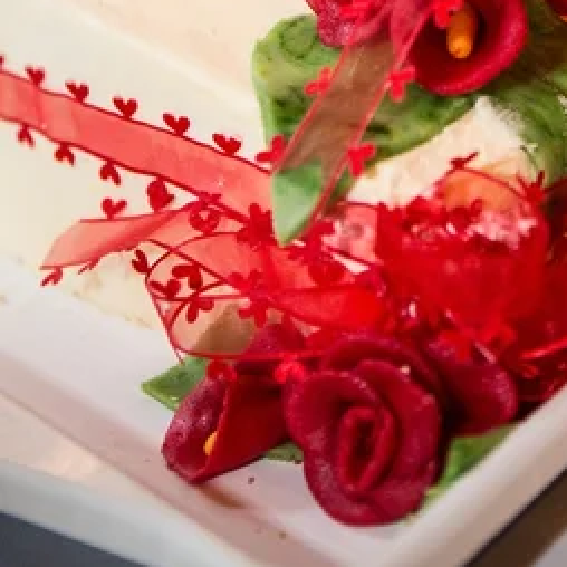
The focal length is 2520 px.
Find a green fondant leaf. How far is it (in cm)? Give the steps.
Pixel: (293, 103)
Endpoints: (257, 94), (429, 139)
Apparent size = sqrt((429 - 257)**2 + (139 - 94)**2) = 178 px
Physical size ~ 6.0 cm
Depth = focal length * physical size / apparent size = 2520 * 6.0 / 178 = 84.9 cm
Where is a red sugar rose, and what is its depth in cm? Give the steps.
Pixel: (387, 423)
Endpoints: (304, 465), (498, 367)
Apparent size = sqrt((498 - 304)**2 + (465 - 367)**2) = 217 px
Physical size ~ 7.1 cm
Depth = focal length * physical size / apparent size = 2520 * 7.1 / 217 = 82.5 cm
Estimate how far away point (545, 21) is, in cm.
89.4
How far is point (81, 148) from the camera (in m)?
0.935
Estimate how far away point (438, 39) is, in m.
0.848
